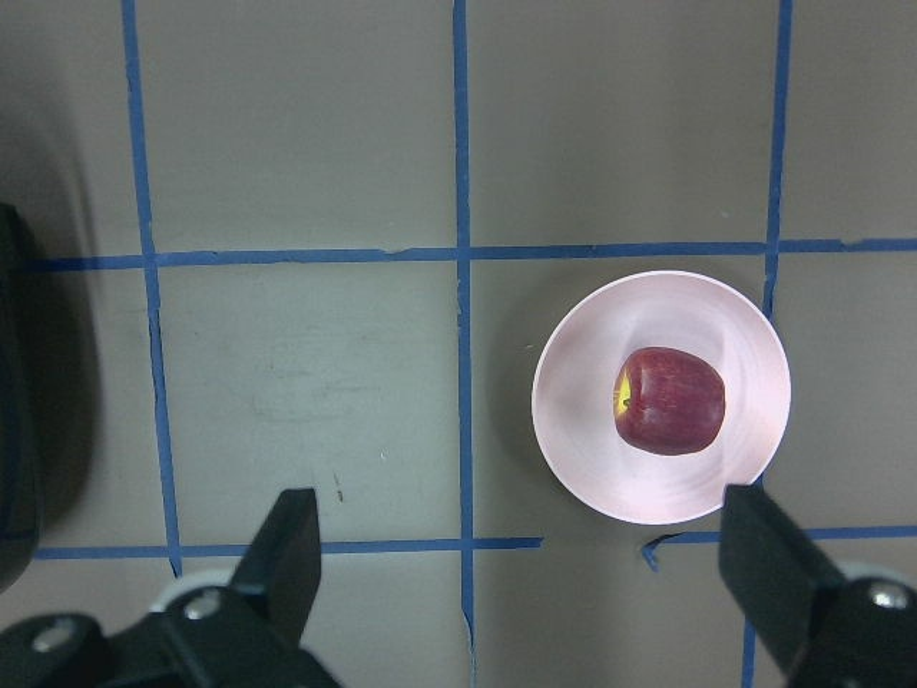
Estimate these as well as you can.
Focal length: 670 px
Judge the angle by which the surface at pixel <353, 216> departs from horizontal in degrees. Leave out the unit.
0
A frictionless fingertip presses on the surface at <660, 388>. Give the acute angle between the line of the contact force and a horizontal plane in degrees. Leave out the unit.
62
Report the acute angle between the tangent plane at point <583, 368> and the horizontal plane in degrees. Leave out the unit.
8
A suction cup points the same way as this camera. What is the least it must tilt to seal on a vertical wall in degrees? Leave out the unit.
81
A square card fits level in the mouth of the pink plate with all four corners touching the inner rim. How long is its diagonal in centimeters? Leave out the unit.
18.9
